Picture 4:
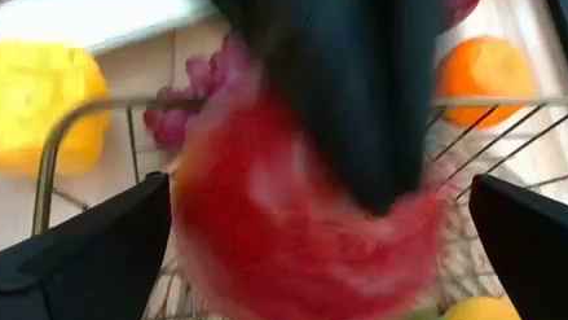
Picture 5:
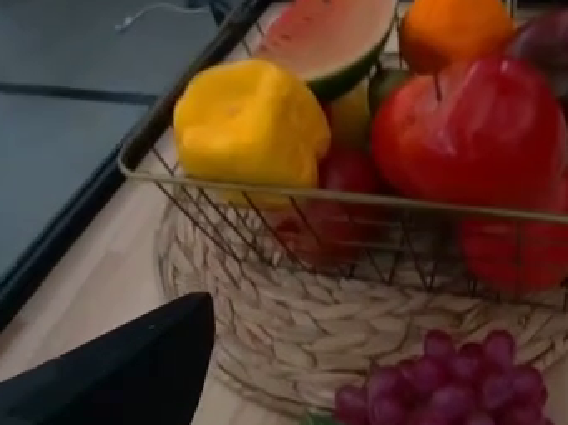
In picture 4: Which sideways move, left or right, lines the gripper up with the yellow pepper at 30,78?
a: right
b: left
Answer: b
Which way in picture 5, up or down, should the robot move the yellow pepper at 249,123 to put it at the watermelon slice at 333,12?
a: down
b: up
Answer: b
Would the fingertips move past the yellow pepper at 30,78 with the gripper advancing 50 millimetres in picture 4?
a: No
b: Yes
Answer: a
